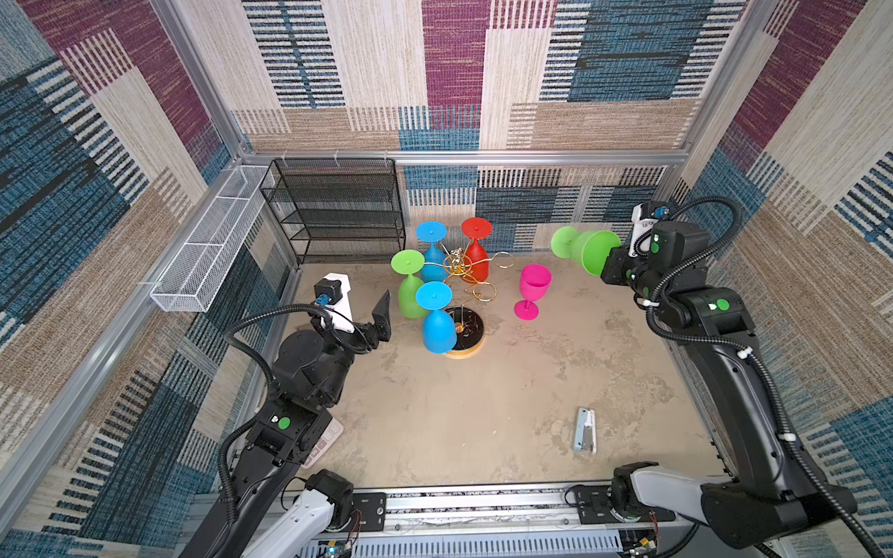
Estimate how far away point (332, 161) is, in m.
0.931
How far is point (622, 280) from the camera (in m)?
0.616
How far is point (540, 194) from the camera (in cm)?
108.6
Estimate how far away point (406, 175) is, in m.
1.030
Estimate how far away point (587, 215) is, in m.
1.159
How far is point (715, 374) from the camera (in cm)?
43.6
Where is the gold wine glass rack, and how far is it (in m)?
(469, 327), 1.019 m
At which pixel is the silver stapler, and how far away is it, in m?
(585, 420), 0.849 m
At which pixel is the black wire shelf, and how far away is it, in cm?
(360, 202), 110.1 cm
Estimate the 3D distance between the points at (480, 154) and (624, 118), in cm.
37.7
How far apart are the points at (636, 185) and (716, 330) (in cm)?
77.6
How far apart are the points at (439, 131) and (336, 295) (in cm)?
61.3
